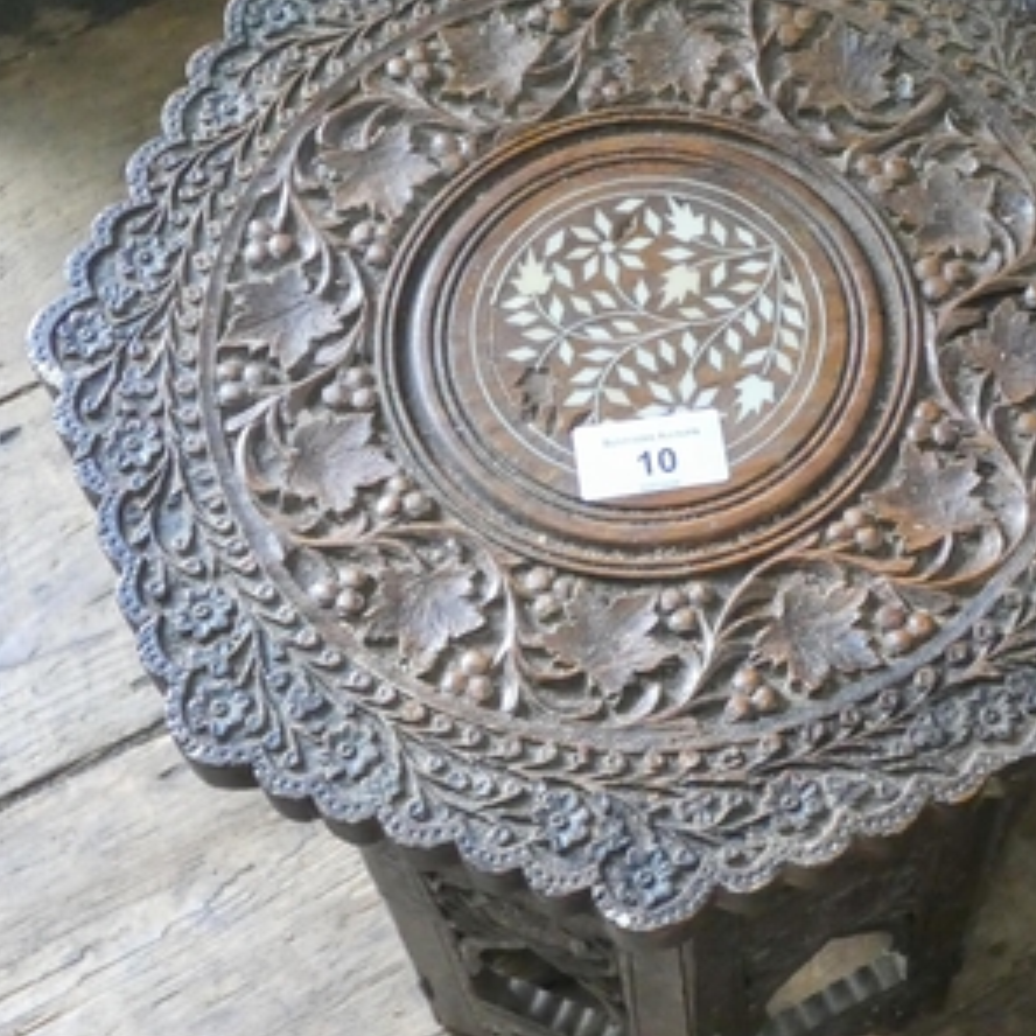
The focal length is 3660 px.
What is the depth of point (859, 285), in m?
1.192
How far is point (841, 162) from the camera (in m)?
1.214
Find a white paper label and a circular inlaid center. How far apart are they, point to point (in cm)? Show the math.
White paper label: at (649, 456), depth ≈ 116.3 cm
Circular inlaid center: at (649, 334), depth ≈ 118.5 cm
Difference in the image plane ≈ 3.9 cm
Depth difference = 118.5 - 116.3 = 2.2 cm
Straight-line distance = √(difference in the image plane² + depth difference²) = √(3.9² + 2.2²) = 4.5 cm
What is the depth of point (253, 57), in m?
1.240
